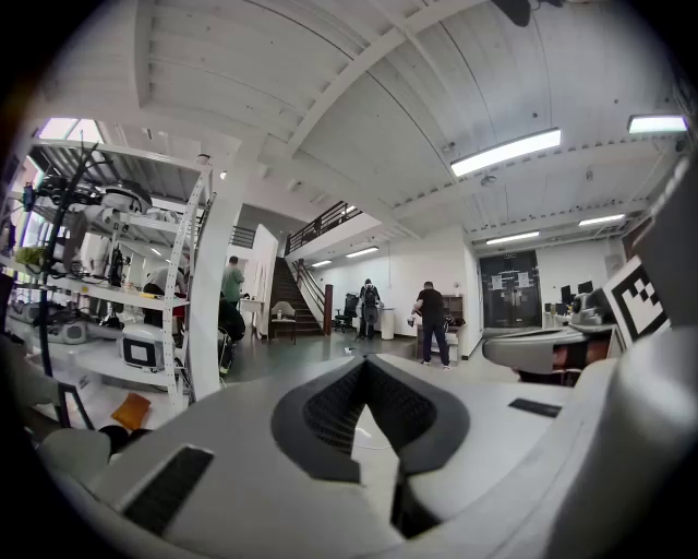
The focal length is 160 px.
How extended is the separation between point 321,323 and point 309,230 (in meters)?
3.23

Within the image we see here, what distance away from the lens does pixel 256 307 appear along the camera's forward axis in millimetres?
2709

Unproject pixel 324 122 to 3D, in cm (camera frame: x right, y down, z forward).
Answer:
(-33.8, -147.1, 124.0)

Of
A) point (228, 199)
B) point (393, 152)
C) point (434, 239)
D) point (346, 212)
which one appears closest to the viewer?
point (228, 199)

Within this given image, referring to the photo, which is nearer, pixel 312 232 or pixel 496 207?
pixel 496 207

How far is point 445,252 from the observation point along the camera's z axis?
3099mm

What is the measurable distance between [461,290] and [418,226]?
155.1cm

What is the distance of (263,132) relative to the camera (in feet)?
4.05

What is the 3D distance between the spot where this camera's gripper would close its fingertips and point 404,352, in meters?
3.02

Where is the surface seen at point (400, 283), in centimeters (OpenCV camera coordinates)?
(96.5, 20.4, 374.8)

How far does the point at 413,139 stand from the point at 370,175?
739 mm

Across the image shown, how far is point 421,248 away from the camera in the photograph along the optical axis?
11.466 ft

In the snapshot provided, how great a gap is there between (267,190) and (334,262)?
4181 millimetres

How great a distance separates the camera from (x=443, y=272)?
3087 millimetres

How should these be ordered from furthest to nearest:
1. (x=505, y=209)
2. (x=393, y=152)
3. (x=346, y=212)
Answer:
(x=346, y=212) > (x=505, y=209) > (x=393, y=152)

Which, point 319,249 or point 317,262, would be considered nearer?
point 319,249

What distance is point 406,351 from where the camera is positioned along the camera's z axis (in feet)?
9.10

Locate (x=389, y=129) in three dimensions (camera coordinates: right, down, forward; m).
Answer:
(0.302, -1.440, 1.303)

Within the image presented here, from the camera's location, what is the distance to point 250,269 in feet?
15.25

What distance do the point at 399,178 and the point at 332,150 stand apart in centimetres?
95.8

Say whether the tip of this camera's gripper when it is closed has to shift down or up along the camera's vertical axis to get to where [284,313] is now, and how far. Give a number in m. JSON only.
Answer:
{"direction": "down", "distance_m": 0.669}

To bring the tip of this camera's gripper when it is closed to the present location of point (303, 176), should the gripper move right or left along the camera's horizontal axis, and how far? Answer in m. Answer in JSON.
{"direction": "left", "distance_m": 0.655}

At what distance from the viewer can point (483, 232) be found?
3.07 meters

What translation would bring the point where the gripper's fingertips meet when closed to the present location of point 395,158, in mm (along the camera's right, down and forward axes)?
(415, -1414, 1570)

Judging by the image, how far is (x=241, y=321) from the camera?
6.748 feet

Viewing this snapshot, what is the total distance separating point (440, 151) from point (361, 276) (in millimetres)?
3596

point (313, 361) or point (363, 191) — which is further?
point (363, 191)
